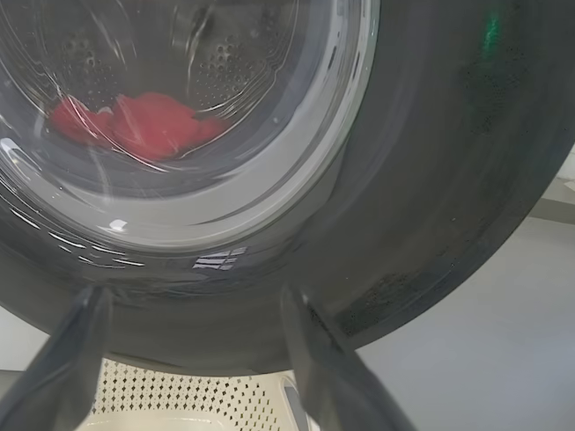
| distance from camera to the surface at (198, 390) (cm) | 55.8 |
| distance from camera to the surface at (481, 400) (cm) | 78.5 |
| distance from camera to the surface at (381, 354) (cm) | 79.0 |
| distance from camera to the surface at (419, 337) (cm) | 86.0 |
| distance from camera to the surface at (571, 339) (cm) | 99.6 |
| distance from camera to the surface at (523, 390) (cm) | 83.1 |
